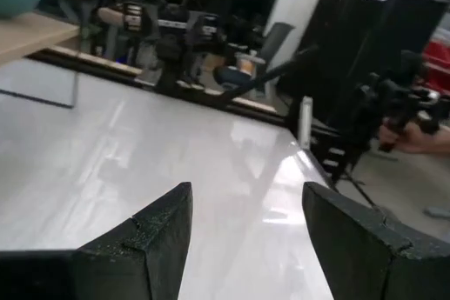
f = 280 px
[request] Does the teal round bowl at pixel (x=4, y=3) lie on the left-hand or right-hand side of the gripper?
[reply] left
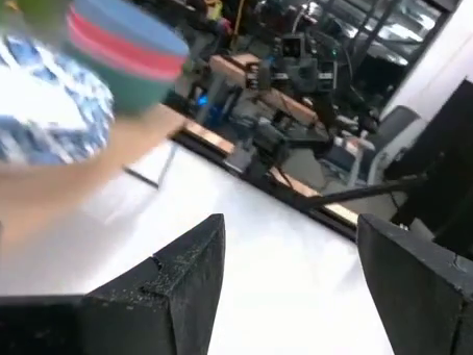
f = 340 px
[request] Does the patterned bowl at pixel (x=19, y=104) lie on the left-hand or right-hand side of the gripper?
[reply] left
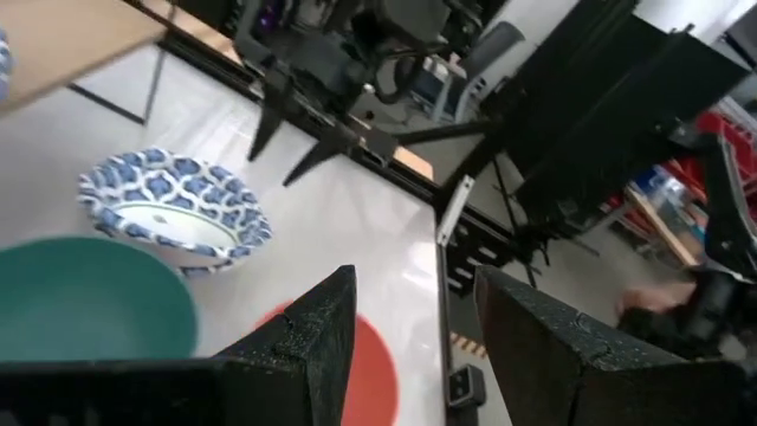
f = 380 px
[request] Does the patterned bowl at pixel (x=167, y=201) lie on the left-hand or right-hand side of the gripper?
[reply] left
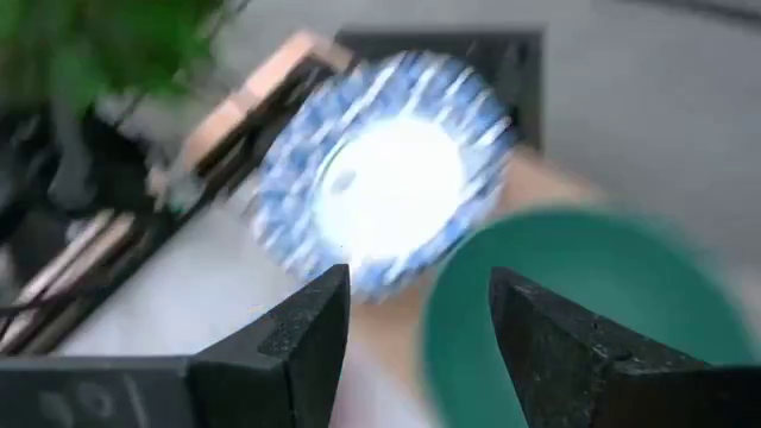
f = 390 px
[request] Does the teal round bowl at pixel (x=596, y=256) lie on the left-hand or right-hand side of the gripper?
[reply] right
